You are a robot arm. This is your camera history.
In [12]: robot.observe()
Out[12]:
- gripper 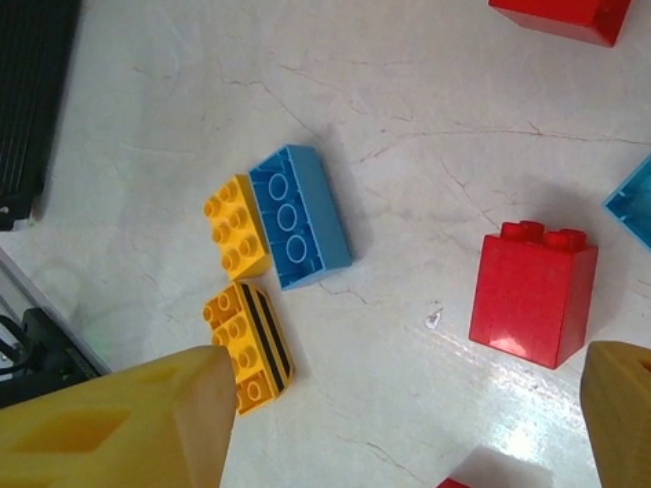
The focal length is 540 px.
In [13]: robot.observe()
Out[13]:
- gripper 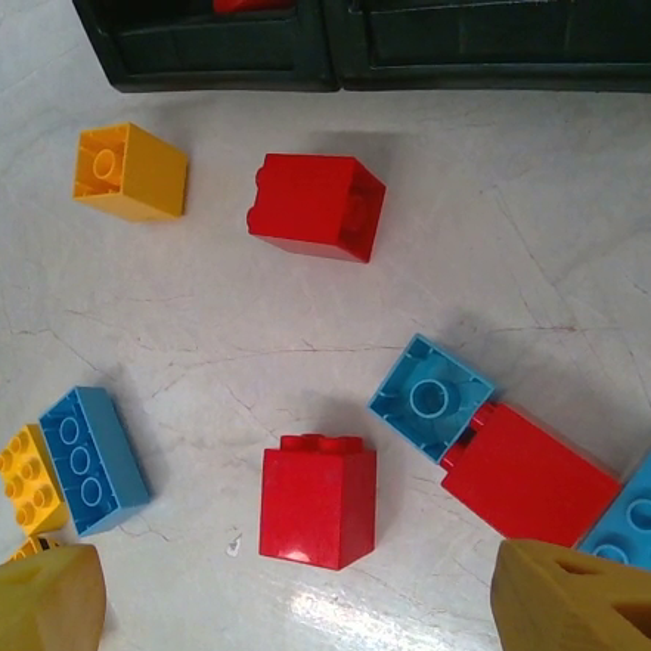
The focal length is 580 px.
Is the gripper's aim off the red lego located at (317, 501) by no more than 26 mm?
no
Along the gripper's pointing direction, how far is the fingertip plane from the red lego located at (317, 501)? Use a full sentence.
Depth-wise, along the approach, the red lego located at (317, 501) lies in front of the fingers by 88 mm.
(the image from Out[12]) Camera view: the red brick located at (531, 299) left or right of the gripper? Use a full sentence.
With respect to the fingers, the red brick located at (531, 299) is located on the right.
